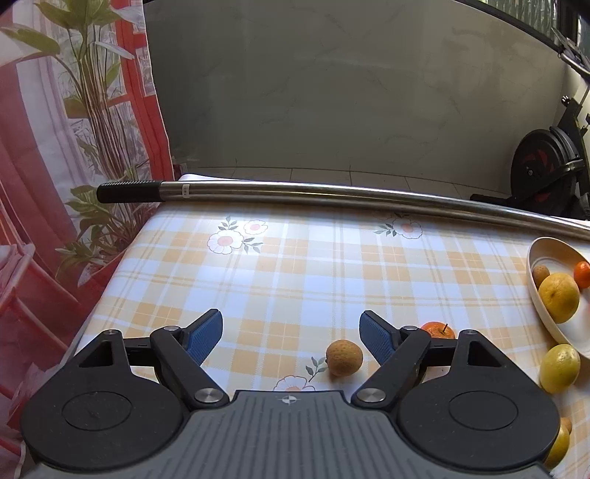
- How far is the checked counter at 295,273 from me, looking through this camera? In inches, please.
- 10 inches
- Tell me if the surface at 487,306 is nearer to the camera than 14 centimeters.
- Nope
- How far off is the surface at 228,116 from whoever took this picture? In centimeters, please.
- 121 centimeters
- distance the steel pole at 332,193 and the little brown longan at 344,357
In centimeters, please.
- 21 centimeters
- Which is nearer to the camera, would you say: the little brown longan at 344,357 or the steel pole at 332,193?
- The little brown longan
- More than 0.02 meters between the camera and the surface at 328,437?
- Yep
